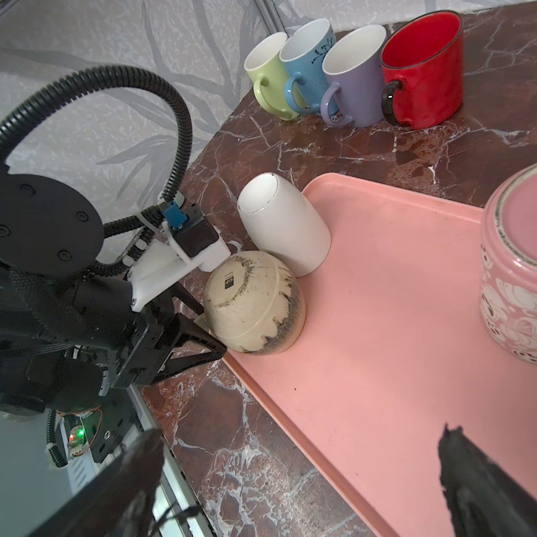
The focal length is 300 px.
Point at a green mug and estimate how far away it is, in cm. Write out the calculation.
Location: (265, 70)
Endpoints: (264, 39), (275, 115)
Apparent size = √((275 - 264)² + (115 - 39)²) = 77 px
Actual size ≈ 12.7 cm
Distance = focal length × actual size / apparent size = 300 × 12.7 / 77 = 49.5 cm
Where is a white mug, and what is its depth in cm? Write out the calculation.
Location: (289, 232)
Endpoints: (249, 183), (318, 266)
Apparent size = √((318 - 249)² + (266 - 183)²) = 108 px
Actual size ≈ 11.8 cm
Distance = focal length × actual size / apparent size = 300 × 11.8 / 108 = 32.8 cm
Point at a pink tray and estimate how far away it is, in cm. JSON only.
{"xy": [394, 366], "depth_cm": 27.5}
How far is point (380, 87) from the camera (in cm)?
40.0
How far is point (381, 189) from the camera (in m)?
0.369
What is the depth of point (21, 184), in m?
0.164
